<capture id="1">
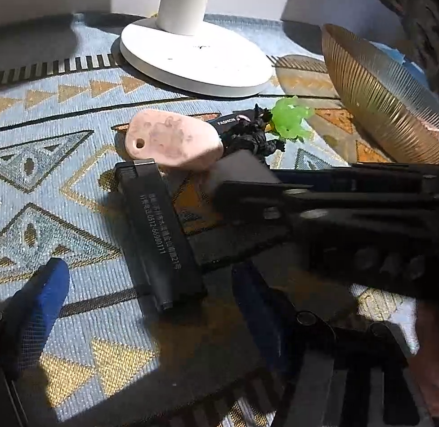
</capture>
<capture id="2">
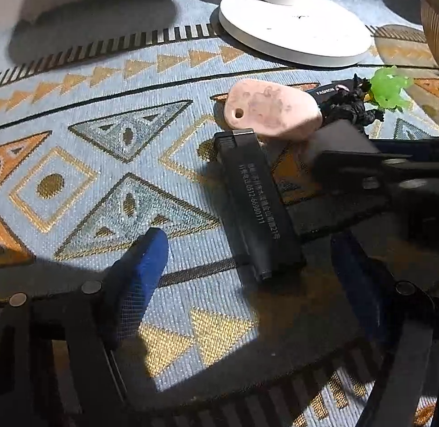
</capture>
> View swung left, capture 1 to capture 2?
Yes.
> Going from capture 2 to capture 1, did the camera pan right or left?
Right.
